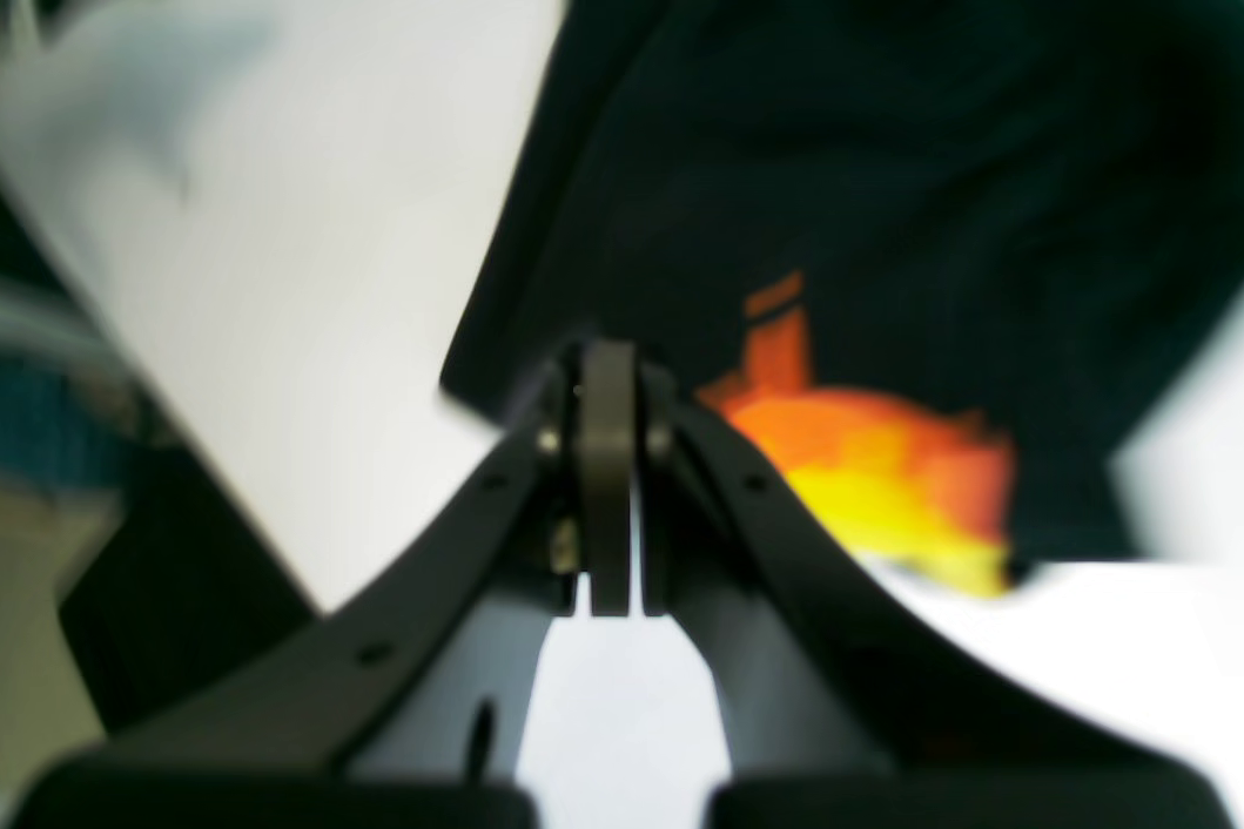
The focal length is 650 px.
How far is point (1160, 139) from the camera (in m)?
0.160
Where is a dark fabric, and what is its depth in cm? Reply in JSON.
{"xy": [1019, 168], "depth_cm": 17.2}
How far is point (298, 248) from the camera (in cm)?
27.3
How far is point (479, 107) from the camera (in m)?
0.248
